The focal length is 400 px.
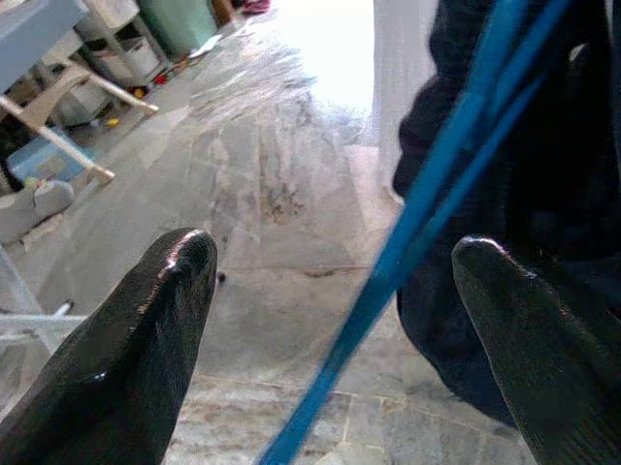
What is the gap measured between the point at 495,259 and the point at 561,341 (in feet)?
0.077

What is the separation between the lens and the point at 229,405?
88.0cm

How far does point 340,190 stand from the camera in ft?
3.931

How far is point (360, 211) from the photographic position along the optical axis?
43.83 inches

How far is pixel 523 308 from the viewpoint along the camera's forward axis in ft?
0.243

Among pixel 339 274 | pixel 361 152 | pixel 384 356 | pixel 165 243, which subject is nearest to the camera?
pixel 165 243

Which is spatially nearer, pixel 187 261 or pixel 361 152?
pixel 187 261

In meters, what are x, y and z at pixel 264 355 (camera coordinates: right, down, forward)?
(-0.118, 0.292, 0.926)

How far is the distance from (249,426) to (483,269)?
0.870m

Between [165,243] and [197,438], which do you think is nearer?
[165,243]

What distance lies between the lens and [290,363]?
892mm

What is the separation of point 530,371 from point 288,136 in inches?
57.83

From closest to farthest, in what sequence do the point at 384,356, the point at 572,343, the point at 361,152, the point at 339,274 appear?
the point at 572,343
the point at 384,356
the point at 339,274
the point at 361,152

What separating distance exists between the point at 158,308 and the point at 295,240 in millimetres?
1053

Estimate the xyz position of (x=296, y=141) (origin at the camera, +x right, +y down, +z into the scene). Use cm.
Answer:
(-6.7, -31.9, 143.9)

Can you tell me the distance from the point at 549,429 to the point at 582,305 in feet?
0.075

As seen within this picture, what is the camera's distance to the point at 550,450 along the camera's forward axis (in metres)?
0.069

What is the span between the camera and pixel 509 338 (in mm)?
79

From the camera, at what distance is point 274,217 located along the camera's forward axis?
1.210 m

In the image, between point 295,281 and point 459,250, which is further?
point 295,281

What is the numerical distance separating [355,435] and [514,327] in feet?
2.577

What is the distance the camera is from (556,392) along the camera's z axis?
6.6 centimetres

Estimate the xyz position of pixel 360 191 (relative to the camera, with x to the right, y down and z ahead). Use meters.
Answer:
(0.134, -0.114, 1.167)
